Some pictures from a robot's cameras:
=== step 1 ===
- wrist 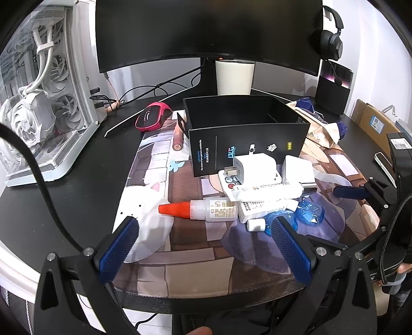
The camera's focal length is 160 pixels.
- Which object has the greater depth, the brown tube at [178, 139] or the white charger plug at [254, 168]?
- The brown tube
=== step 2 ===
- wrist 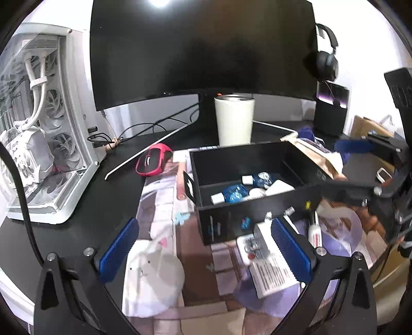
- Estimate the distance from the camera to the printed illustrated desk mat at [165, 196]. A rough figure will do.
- 27 cm
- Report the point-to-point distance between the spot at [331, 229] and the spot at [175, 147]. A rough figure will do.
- 40 cm
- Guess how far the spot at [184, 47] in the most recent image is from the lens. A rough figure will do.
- 26 cm
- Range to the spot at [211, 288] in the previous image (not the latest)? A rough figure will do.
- 12 cm
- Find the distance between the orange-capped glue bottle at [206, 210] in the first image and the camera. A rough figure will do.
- 16 cm
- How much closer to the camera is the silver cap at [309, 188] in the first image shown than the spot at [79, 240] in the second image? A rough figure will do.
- 3 cm
